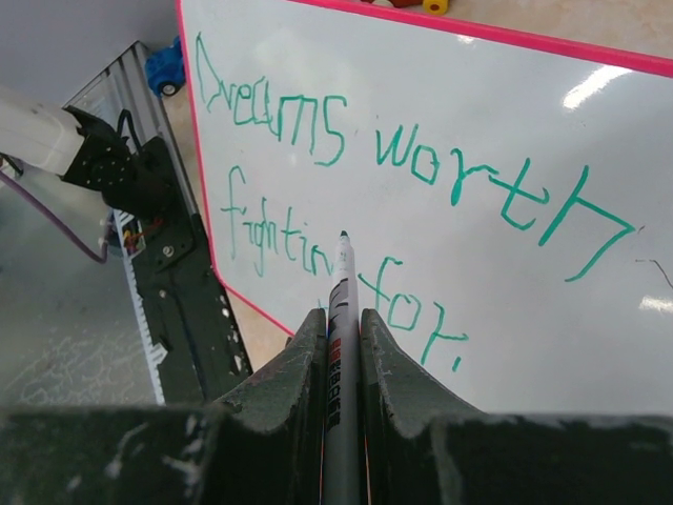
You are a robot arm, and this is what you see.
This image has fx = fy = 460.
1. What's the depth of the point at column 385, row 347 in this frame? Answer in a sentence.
The camera is separated from the point at column 385, row 347 by 4.0 inches.
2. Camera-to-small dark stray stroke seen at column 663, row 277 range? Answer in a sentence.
The small dark stray stroke seen at column 663, row 277 sits 7.8 inches from the camera.
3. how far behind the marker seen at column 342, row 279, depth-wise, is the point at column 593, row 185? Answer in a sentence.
The point at column 593, row 185 sits deeper in the scene than the marker seen at column 342, row 279, by 1.7 inches.
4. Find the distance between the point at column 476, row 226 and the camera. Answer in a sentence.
From the look of it, the point at column 476, row 226 is 10.2 inches from the camera.
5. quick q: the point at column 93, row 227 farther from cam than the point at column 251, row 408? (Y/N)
Y
